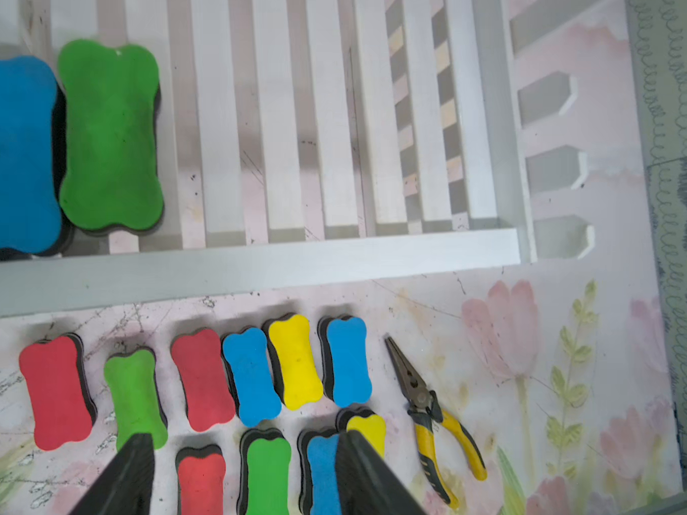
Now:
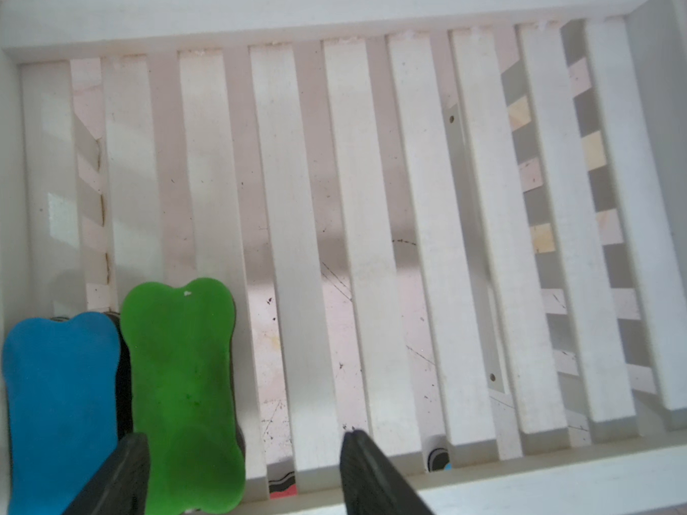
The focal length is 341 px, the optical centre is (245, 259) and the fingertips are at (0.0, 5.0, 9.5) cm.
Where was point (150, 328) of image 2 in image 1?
[84, 75]
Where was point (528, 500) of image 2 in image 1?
[375, 256]
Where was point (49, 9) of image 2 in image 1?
out of view
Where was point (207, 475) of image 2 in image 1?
[129, 196]
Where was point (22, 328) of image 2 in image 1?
out of view
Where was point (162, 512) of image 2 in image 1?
[87, 220]
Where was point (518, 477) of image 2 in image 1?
[369, 240]
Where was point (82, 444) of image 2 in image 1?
[18, 161]
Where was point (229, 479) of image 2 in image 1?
[148, 200]
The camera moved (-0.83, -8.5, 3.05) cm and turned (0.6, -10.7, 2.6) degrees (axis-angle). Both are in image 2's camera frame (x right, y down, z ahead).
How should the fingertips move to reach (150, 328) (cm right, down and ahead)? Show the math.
Match in image 1: (84, 75)
Lens distortion: small
Without the rotation = (84, 75) rotated by (-0.6, 10.7, -2.6) degrees = (150, 97)
Parallax in y = 97 − 328 = -231 px
Pixels from centre = 97 − 259 = -162 px
Depth = (focal length × move down − pixels from centre × move ahead) ÷ parallax = (341 × (-8.5) − (-162) × 3.05) ÷ (-231) = (-2898.5 − (-494.1)) ÷ (-231) = -2404.4 ÷ (-231) = 10.4 cm
Right of the camera = (x − centre x) × depth ÷ focal length = (150 − 245) × 10.4 ÷ 341 = -2.9 cm
Down from the camera = (y − centre y) × depth ÷ focal length = (328 − 259) × 10.4 ÷ 341 = 2.1 cm
From the fingertips = (right, down, depth) − fingertips = (-2.9, 2.1, 10.4) − (0.0, 5.0, 9.5) = (-2.9, -2.9, 0.9) cm
Would closing now pinch that exact spot? no
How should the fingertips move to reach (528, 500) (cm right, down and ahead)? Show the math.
Match in image 1: (375, 256)
Lens distortion: small
Without the rotation = (375, 256) rotated by (-0.6, 10.7, -2.6) degrees = (454, 251)
Parallax in y = 251 − 500 = -249 px
Pixels from centre = 251 − 259 = -8 px
Depth = (focal length × move down − pixels from centre × move ahead) ÷ parallax = (341 × (-8.5) − (-8) × 3.05) ÷ (-249) = (-2898.5 − (-24.4)) ÷ (-249) = -2874.1 ÷ (-249) = 11.5 cm
Right of the camera ≈ 9.6 cm
Down from the camera ≈ 7.6 cm
From the fingertips = (right, down, depth) − fingertips = (9.6, 7.6, 11.5) − (0.0, 5.0, 9.5) = (9.6, 2.6, 2.0) cm
Would closing now pinch that exact spot? no
